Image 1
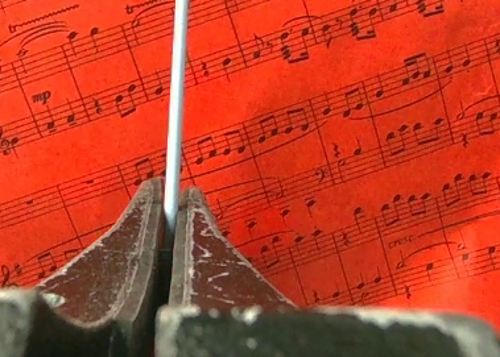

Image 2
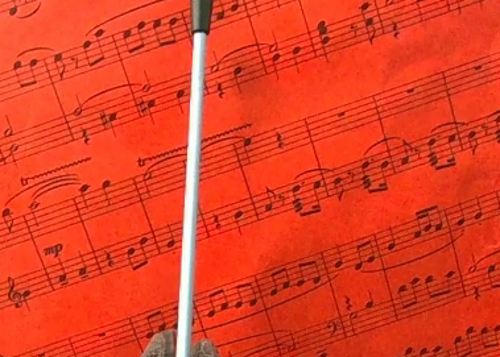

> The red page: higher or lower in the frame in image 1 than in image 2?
higher
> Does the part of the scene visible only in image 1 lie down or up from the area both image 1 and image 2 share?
down
